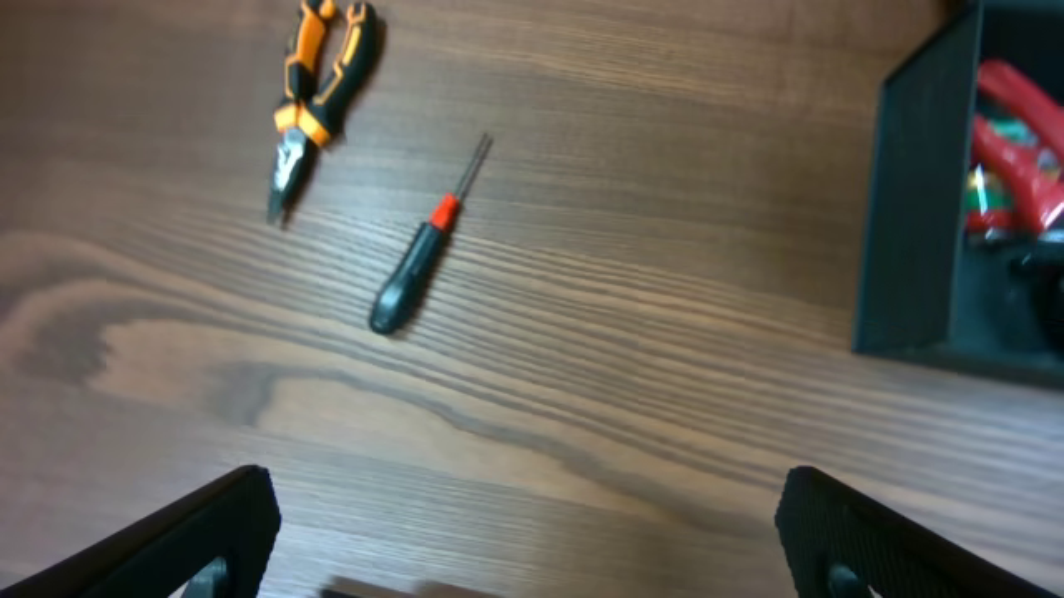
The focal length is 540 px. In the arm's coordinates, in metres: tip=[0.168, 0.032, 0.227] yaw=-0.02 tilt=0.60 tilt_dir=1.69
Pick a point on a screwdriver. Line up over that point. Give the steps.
Screwdriver: at (396, 301)
Where the gripper would land: (566, 409)
Offset right in the image ≈ -0.104 m
Offset up in the image ≈ 0.064 m
Image right, in the arm's axes = (cos(yaw), sin(yaw)) = (cos(-0.02), sin(-0.02)) = (1.000, -0.020)
Image up, in the arm's axes = (-sin(yaw), cos(yaw)) = (0.020, 1.000)
Move = offset right · image right + offset up · image up = -0.104 · (1.000, -0.020) + 0.064 · (0.020, 1.000) = (-0.103, 0.066) m
New position = tip + move = (0.168, 0.032) + (-0.103, 0.066) = (0.065, 0.098) m
Length of the move = √((-0.103)² + 0.066²) = 0.122 m
Lined up to begin with (within 0.02 m)? 0.122 ≥ 0.02, so no
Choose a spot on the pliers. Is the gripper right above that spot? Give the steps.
Pliers: at (308, 115)
Where the gripper would land: (566, 409)
Offset right in the image ≈ -0.170 m
Offset up in the image ≈ 0.187 m
Image right, in the arm's axes = (cos(yaw), sin(yaw)) = (cos(-0.02), sin(-0.02)) = (1.000, -0.020)
Image up, in the arm's axes = (-sin(yaw), cos(yaw)) = (0.020, 1.000)
Move = offset right · image right + offset up · image up = -0.170 · (1.000, -0.020) + 0.187 · (0.020, 1.000) = (-0.166, 0.190) m
New position = tip + move = (0.168, 0.032) + (-0.166, 0.190) = (0.002, 0.222) m
Length of the move = √((-0.166)² + 0.190²) = 0.252 m
Lined up (within 0.02 m)? 0.252 ≥ 0.02, so no
